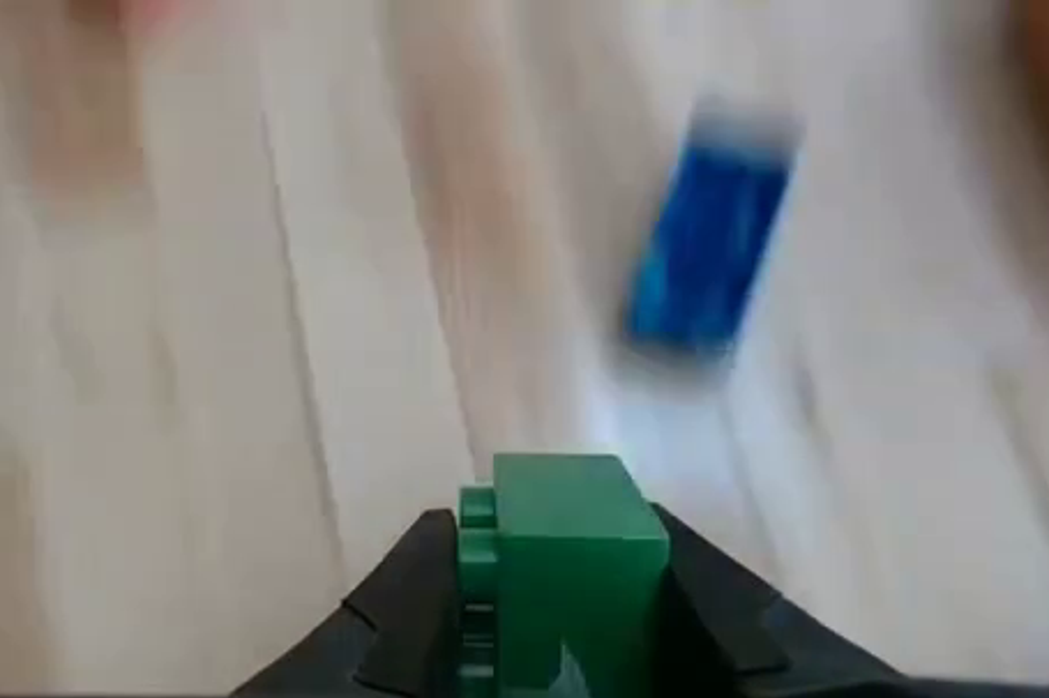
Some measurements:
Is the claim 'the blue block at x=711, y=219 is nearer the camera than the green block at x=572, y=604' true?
No.
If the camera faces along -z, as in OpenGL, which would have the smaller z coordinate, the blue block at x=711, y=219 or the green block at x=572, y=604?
The blue block.
